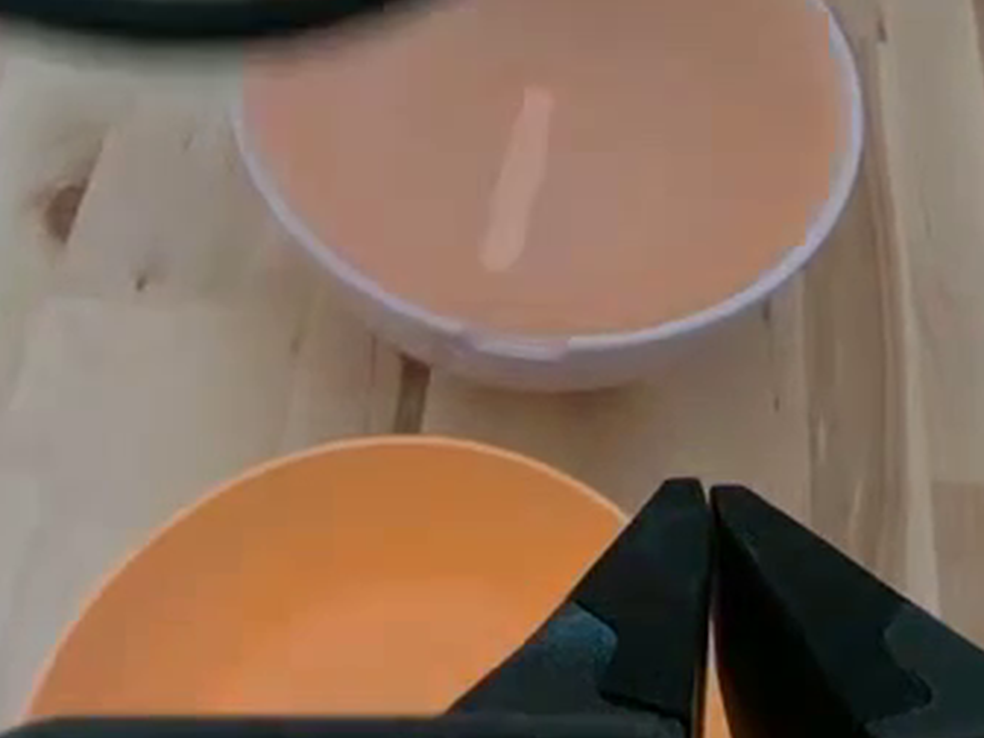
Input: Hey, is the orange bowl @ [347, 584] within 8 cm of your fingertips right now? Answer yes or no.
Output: no
